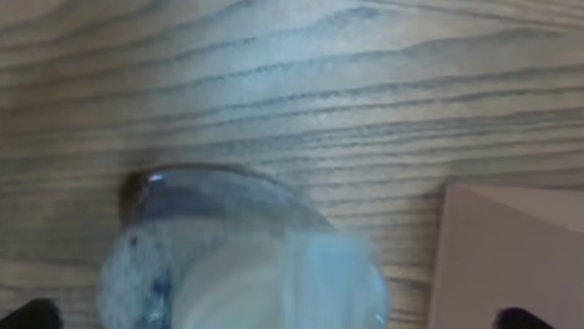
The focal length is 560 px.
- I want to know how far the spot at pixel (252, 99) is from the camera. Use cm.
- I'd estimate 24.6 centimeters.
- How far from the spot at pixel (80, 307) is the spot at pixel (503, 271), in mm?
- Somewhere around 176 millimeters.
